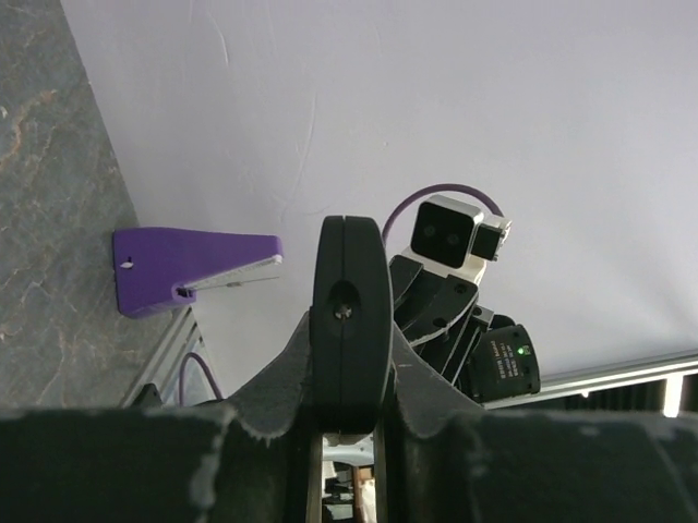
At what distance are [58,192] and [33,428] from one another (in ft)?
1.779

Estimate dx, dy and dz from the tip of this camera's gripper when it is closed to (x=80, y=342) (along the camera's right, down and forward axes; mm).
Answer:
(-276, 64, 334)

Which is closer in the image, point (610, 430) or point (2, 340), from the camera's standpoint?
point (610, 430)

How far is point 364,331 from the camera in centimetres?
8.0

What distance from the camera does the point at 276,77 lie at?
665mm

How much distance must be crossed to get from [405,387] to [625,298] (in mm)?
869

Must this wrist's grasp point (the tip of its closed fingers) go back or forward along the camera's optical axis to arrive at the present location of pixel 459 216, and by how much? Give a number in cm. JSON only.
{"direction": "forward", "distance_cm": 17.2}

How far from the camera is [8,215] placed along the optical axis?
414 millimetres

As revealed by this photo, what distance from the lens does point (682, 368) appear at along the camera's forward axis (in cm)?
84.4

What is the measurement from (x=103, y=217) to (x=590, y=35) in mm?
701

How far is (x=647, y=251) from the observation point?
78.3cm

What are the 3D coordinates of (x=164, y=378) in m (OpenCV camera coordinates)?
(-0.256, 0.163, 0.654)

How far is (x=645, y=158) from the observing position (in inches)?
28.56

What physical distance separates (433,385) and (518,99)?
0.693m

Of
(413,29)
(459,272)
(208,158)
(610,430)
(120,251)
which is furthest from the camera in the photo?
(208,158)

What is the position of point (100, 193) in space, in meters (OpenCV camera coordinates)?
(-0.303, -0.083, 0.577)

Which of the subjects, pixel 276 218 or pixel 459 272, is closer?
pixel 459 272

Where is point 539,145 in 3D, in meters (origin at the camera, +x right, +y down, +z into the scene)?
(0.292, -0.178, 0.712)

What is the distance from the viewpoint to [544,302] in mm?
815

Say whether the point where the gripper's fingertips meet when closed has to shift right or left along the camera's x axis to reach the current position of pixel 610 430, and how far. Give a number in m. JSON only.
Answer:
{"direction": "right", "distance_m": 0.019}

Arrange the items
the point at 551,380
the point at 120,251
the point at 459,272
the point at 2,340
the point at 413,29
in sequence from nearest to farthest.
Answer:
the point at 459,272 < the point at 2,340 < the point at 120,251 < the point at 413,29 < the point at 551,380

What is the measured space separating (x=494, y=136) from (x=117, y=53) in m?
0.549

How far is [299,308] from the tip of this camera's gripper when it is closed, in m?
0.662

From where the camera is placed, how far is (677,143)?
0.718 meters

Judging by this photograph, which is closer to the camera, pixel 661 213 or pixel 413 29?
pixel 413 29

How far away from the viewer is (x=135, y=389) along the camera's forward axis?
0.577m

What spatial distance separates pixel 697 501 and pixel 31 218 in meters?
0.527
